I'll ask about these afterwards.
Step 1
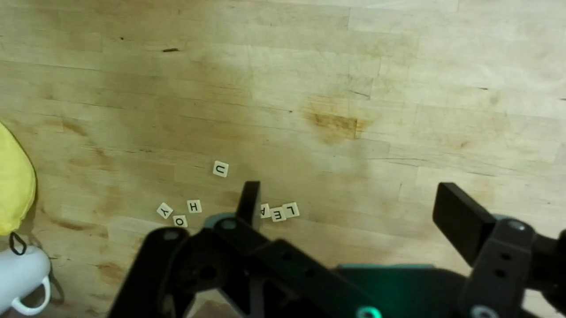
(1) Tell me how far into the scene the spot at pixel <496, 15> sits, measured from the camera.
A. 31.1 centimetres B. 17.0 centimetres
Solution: A
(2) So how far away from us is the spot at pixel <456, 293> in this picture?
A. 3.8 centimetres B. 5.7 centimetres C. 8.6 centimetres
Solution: C
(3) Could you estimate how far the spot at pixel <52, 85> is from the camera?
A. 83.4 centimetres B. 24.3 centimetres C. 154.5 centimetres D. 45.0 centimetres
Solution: D
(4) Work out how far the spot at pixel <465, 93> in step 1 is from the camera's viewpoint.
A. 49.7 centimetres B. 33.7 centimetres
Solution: B
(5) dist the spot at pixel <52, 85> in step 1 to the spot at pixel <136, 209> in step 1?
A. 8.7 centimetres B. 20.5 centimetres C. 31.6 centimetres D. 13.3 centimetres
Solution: B
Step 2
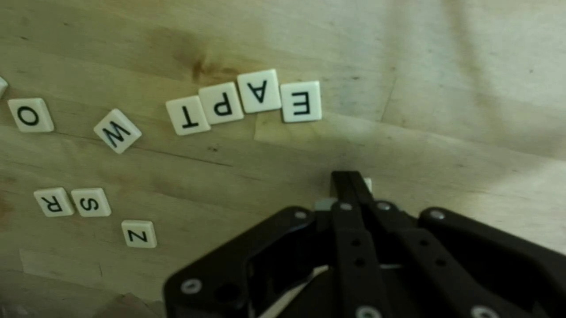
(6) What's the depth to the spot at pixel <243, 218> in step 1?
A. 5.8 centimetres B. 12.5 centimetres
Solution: B
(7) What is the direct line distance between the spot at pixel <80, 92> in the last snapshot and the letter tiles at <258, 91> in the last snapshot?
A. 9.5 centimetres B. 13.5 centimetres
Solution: A
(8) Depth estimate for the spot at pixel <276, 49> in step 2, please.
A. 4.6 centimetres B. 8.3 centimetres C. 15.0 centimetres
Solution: C
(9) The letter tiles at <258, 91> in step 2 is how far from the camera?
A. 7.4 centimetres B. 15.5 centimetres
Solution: B
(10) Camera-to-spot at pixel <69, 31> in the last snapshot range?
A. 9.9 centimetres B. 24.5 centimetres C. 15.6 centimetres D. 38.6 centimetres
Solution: C
